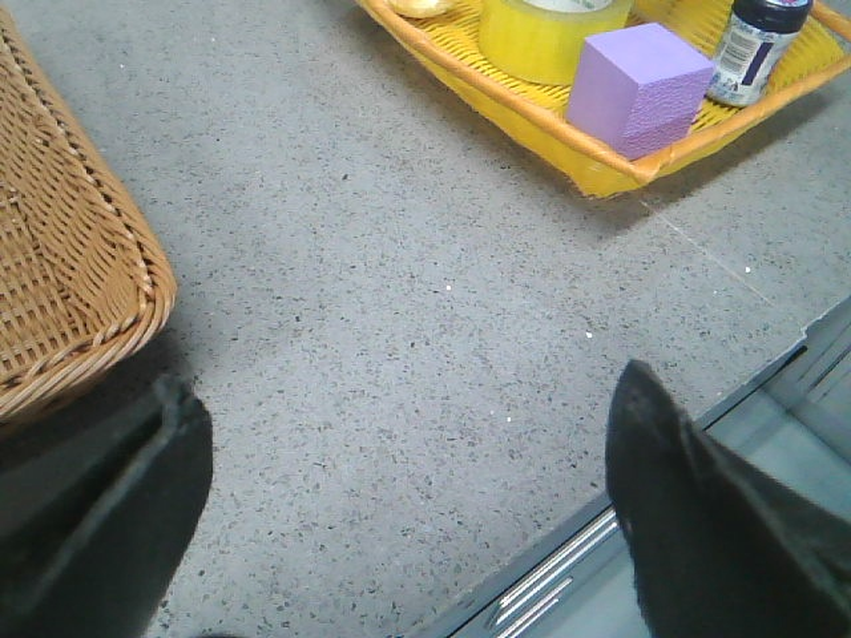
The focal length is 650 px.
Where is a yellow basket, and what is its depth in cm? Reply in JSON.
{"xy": [527, 109], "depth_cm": 37.5}
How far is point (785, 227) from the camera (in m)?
0.42
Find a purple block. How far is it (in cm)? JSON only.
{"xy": [642, 80], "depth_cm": 38.6}
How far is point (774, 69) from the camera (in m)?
0.48
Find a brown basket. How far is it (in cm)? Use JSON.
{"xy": [87, 279], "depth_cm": 31.2}
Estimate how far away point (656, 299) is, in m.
0.37
